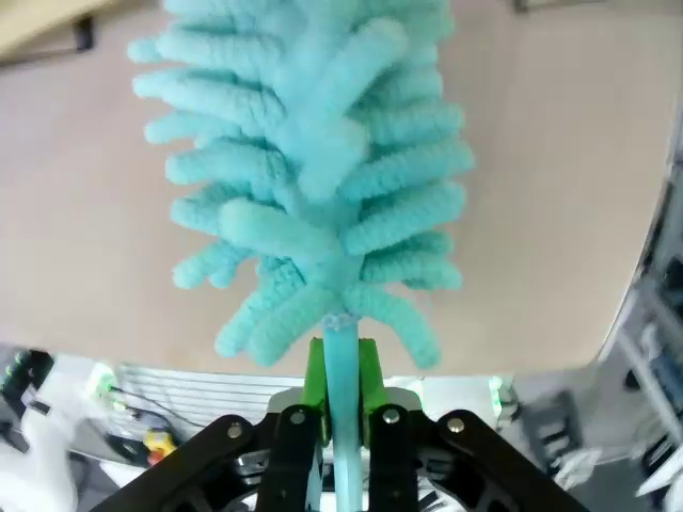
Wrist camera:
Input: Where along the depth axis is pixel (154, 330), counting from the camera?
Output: Looks like 47.5 centimeters.
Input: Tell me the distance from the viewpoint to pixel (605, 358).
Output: I'd say 161.1 centimeters.
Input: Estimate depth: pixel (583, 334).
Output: Looks like 43.7 centimeters.
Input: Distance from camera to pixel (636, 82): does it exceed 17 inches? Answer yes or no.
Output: No.
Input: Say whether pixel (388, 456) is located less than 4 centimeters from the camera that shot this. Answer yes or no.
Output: No.
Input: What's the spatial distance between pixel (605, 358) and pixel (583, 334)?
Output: approx 162.0 centimeters
